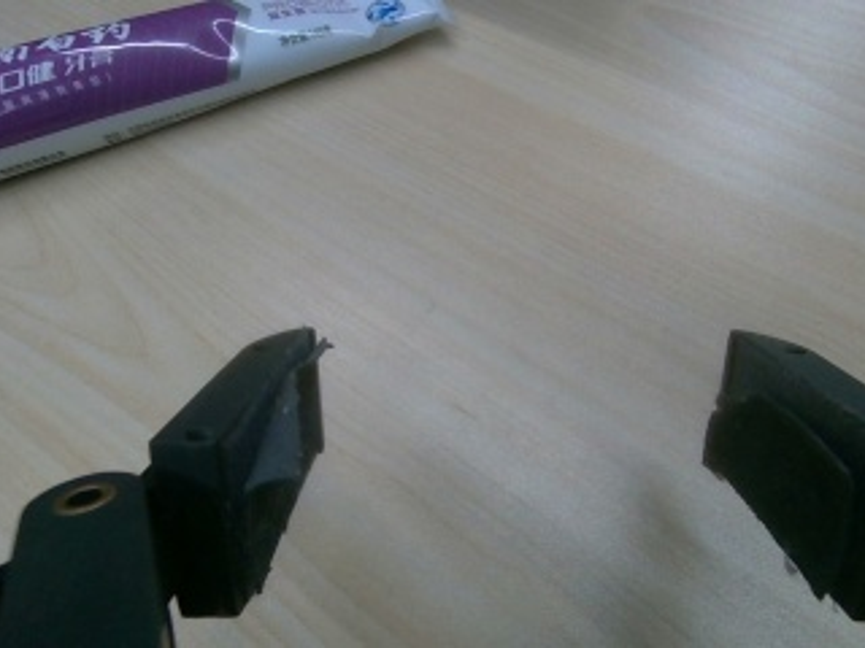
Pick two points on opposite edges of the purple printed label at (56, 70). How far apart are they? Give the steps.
Real span ≈ 2.5 cm
Edge pixels: (47, 38), (73, 126)
Span in pixels = sqrt((73 - 47)^2 + (126 - 38)^2) = 92 px
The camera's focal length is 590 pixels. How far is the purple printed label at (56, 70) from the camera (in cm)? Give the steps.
Distance = focal length * real span / span in pixels = 590 * 2.5 / 92 = 16.0 cm
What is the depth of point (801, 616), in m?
0.109
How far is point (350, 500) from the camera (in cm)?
12.3
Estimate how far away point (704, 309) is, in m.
0.144
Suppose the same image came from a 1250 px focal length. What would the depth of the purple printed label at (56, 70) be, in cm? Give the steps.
Distance = focal length * real span / span in pixels = 1250 * 2.5 / 92 = 34.0 cm
